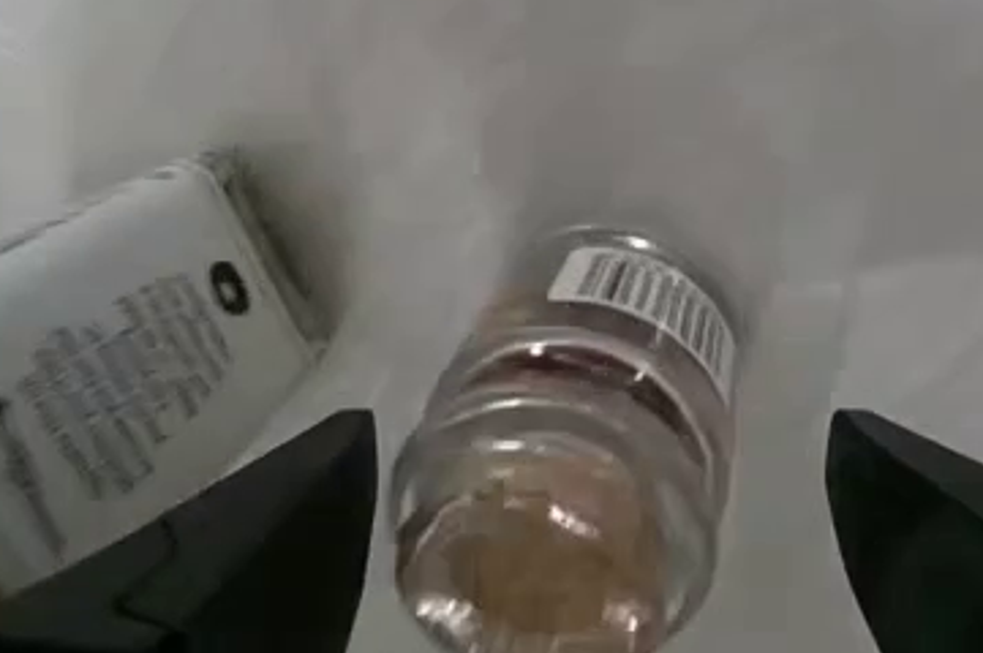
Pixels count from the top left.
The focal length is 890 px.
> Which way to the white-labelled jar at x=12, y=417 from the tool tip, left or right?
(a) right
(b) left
b
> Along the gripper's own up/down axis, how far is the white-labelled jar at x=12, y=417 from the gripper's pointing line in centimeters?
0.8cm up
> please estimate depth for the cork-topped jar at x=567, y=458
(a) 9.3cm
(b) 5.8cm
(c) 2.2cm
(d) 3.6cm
a
